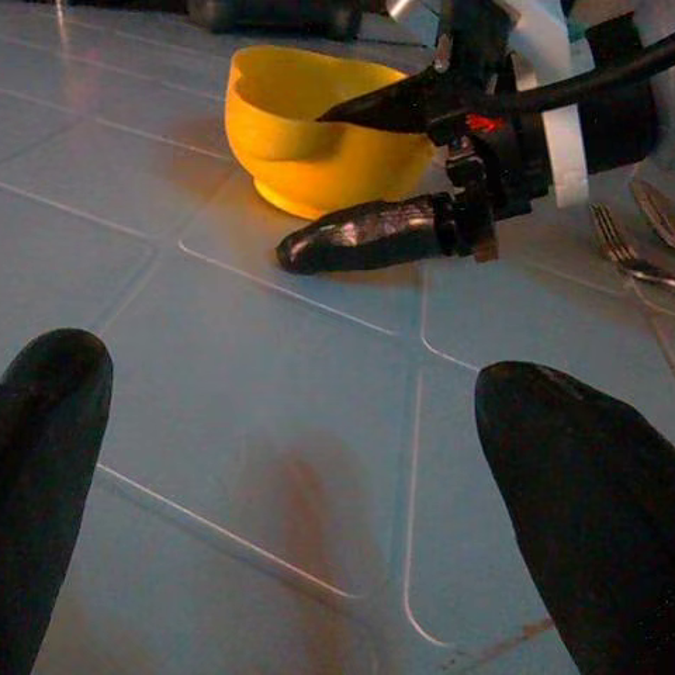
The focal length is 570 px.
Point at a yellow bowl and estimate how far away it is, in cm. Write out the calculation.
Position in the image: (312, 168)
Edges: (225, 123), (431, 152)
Span in pixels = √((431 − 225)² + (152 − 123)²) = 208 px
Real span ≈ 8.5 cm
Distance = focal length × real span ÷ span in pixels = 570 × 8.5 ÷ 208 = 23.3 cm
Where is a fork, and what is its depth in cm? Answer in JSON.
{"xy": [619, 249], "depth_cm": 29.0}
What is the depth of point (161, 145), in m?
0.316
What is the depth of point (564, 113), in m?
0.181
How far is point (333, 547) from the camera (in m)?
0.133
